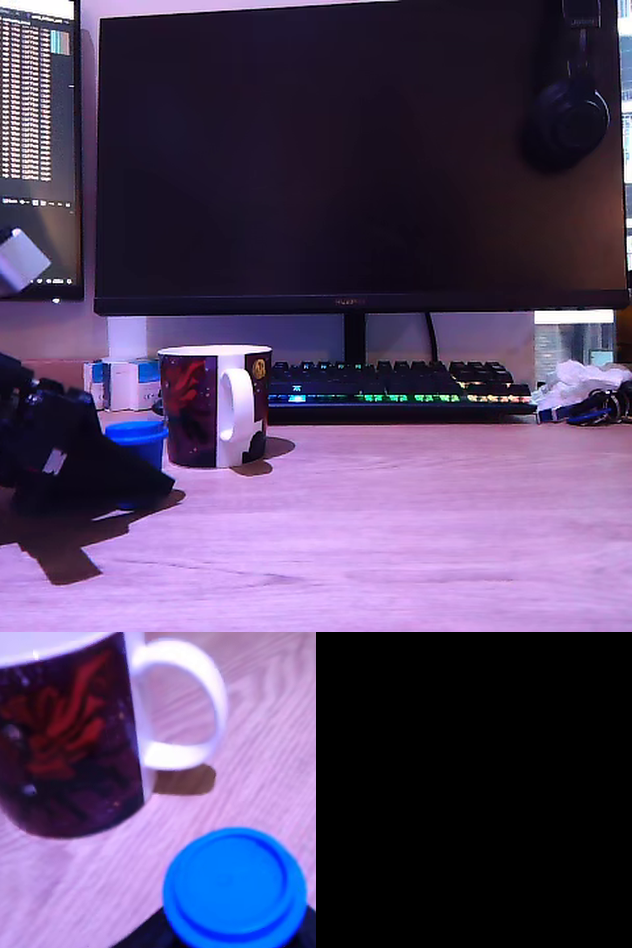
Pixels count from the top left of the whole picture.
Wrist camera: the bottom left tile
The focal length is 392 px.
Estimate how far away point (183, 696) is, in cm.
23.7
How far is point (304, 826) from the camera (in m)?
0.166
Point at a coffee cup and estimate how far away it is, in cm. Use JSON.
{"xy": [50, 739], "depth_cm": 12.4}
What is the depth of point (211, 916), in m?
0.082
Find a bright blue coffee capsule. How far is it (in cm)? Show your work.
Pixel: (235, 891)
Opposite edges: (163, 894), (306, 894)
Apparent span = 306 - 163 = 143 px
Real span ≈ 3.2 cm
Depth = focal length · real span / apparent span = 392 · 3.2 / 143 = 8.8 cm
